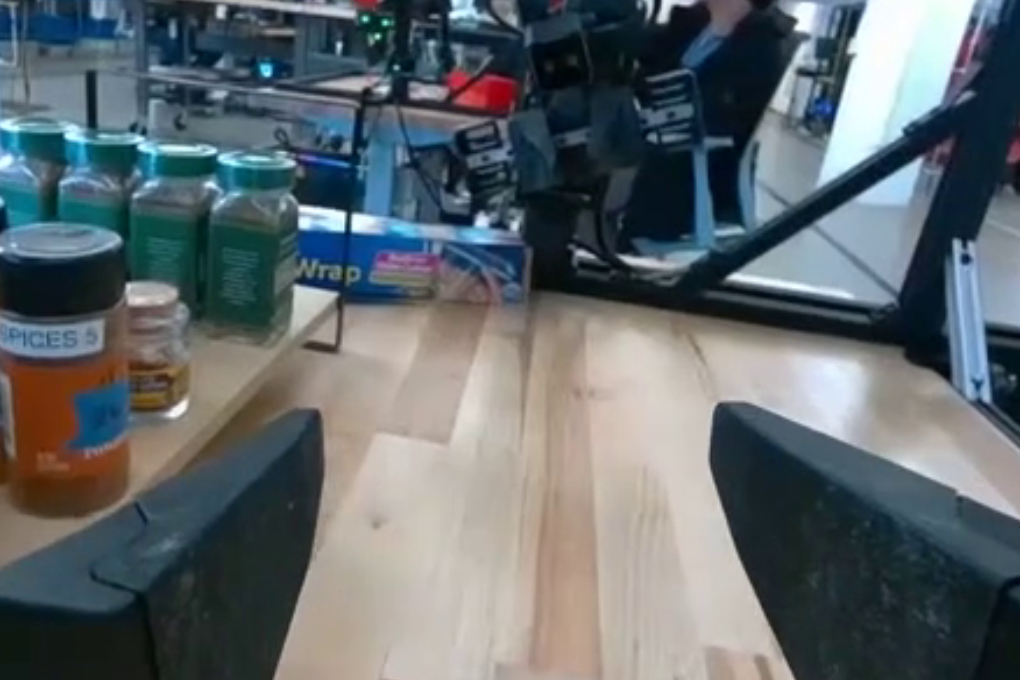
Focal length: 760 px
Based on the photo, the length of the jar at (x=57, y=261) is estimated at eleven centimetres.
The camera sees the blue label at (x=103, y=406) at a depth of twenty-eight centimetres.
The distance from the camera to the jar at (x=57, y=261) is twenty-six centimetres.
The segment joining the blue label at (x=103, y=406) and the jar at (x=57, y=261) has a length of six centimetres.
